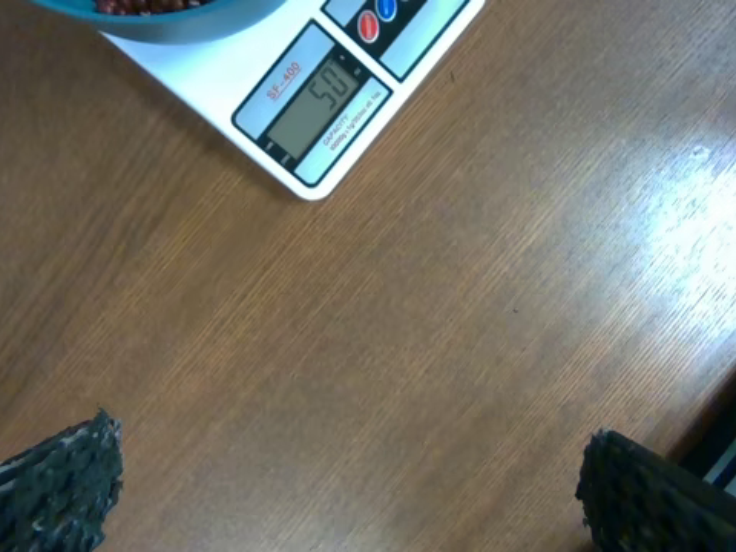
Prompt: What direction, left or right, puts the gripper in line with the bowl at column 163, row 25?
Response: left

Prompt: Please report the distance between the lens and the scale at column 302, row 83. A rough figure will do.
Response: roughly 256 mm

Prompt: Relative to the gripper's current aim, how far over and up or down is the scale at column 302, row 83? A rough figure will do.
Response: 29 mm to the left, 49 mm up

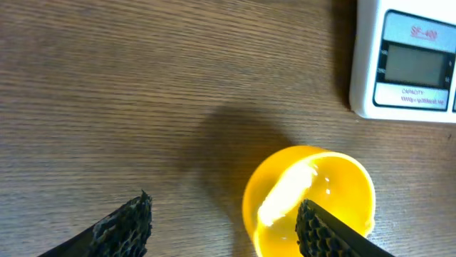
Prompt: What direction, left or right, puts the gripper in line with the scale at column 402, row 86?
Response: right

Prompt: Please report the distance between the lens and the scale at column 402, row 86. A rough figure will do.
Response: roughly 143 mm

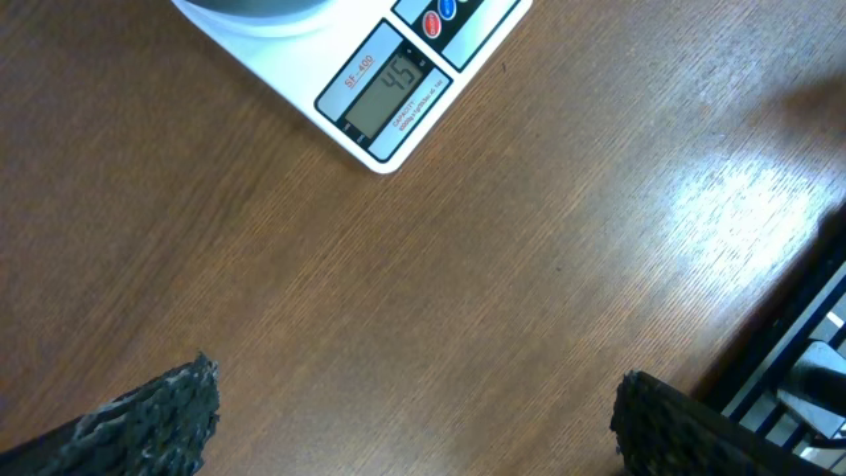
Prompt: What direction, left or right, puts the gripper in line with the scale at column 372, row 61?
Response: left

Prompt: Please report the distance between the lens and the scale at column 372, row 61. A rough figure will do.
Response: roughly 255 mm

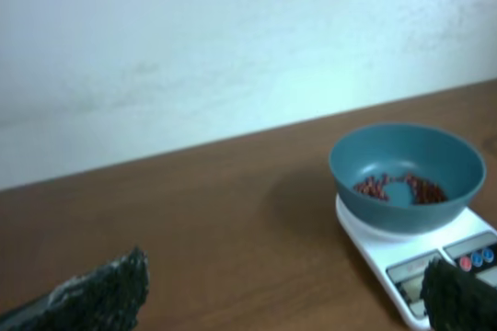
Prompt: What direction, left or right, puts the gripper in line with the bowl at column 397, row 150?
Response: right

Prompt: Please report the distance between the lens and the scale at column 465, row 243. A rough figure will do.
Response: roughly 331 mm

